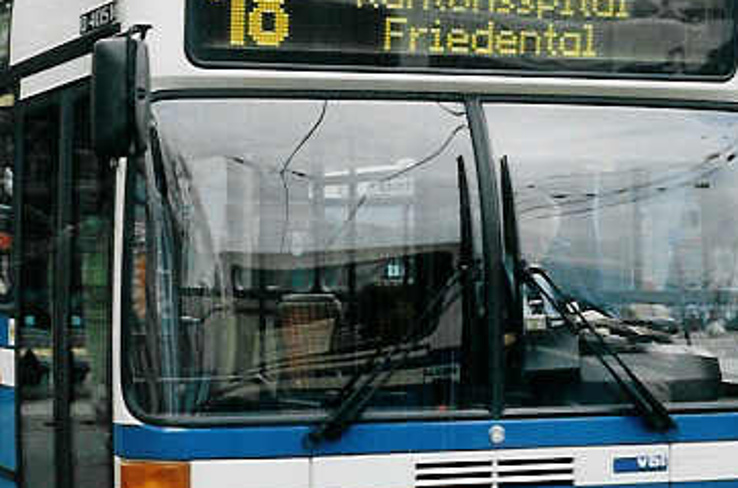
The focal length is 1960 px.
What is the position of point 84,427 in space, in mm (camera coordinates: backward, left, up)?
(-6901, 1003, -649)

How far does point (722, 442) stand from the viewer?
684 centimetres

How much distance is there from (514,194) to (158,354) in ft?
4.30

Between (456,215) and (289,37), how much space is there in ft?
2.68

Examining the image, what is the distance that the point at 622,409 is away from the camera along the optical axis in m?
6.70

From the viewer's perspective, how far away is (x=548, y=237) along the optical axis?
663 centimetres

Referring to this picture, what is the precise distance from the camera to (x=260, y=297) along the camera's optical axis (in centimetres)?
635

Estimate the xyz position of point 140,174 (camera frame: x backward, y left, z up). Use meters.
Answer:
(-6.44, 0.75, 0.23)

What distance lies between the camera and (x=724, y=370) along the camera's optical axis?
6.93 meters

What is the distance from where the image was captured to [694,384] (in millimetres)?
6868

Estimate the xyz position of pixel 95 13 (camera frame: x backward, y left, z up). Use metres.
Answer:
(-6.92, 0.96, 0.81)

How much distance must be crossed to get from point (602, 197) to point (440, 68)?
0.71m

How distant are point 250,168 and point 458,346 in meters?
0.91

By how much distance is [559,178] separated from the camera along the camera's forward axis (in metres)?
6.72

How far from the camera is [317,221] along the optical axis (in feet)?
21.0

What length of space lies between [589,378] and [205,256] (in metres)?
1.39

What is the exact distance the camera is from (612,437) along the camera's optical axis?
21.9ft

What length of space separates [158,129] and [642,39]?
178cm
